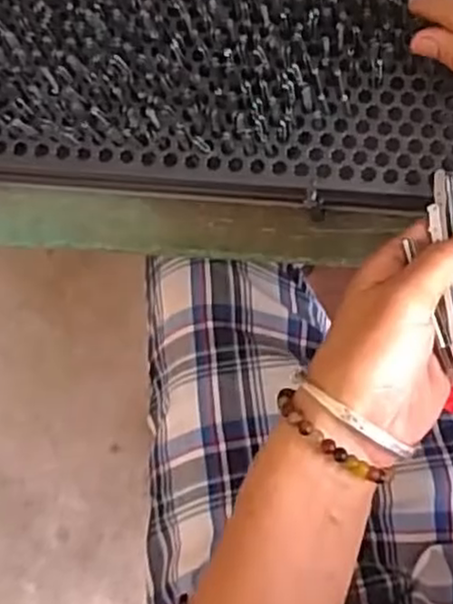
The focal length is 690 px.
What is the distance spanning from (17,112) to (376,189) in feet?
0.65

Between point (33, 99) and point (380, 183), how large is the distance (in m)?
0.19

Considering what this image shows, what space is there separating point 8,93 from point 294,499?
25.5cm

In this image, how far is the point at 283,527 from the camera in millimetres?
309

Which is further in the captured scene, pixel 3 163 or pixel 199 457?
pixel 199 457

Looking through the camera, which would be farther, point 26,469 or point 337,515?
point 26,469

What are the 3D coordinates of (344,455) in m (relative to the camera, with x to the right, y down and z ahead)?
(0.049, 0.060, 0.295)

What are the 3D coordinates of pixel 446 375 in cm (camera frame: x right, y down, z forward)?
(10.2, 3.4, 32.0)

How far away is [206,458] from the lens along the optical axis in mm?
473

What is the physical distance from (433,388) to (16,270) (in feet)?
2.89

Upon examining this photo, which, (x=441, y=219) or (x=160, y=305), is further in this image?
(x=160, y=305)

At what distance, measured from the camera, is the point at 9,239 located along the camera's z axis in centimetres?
46.1

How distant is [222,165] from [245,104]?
0.114ft

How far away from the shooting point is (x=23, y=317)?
3.628ft

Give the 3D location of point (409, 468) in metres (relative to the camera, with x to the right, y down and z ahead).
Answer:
(0.116, 0.101, 0.449)

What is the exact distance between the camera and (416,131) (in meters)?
0.34

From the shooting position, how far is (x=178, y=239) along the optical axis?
432 mm

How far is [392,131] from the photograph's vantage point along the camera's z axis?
0.35 m

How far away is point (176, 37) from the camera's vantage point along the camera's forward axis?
363mm

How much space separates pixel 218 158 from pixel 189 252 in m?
0.08

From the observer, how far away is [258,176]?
36.1 cm

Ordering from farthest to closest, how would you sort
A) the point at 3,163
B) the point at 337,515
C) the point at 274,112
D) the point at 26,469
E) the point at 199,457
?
1. the point at 26,469
2. the point at 199,457
3. the point at 3,163
4. the point at 274,112
5. the point at 337,515

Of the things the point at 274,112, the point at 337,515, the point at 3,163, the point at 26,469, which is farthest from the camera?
the point at 26,469
